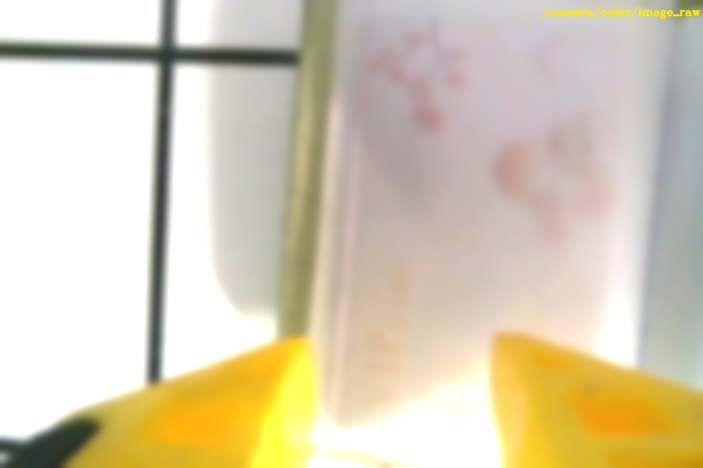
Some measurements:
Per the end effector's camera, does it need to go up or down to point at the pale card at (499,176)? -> Head up to aim at the pale card at (499,176).
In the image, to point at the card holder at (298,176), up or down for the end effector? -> Up in the wrist-cam view.
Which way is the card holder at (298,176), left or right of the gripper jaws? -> Left, I think.
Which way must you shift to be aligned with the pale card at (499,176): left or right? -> Right for the pale card at (499,176).
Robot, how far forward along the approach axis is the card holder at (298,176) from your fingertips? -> It's 39 mm.
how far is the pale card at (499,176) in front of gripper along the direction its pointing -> Approx. 30 mm.
